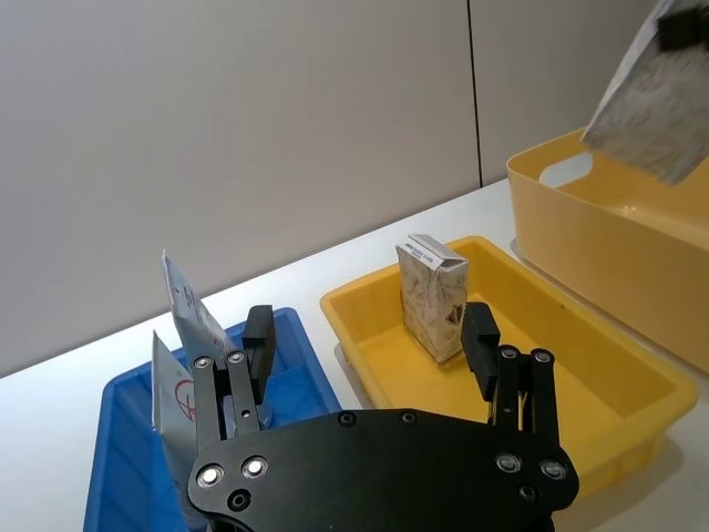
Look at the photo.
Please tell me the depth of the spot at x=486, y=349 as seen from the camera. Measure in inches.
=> About 6.5in
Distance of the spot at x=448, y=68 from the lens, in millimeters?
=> About 611mm
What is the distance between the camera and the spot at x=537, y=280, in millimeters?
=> About 397mm
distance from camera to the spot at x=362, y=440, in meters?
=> About 0.122m
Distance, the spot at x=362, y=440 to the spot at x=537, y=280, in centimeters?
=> About 32.3cm
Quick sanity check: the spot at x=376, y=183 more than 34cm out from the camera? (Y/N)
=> Y
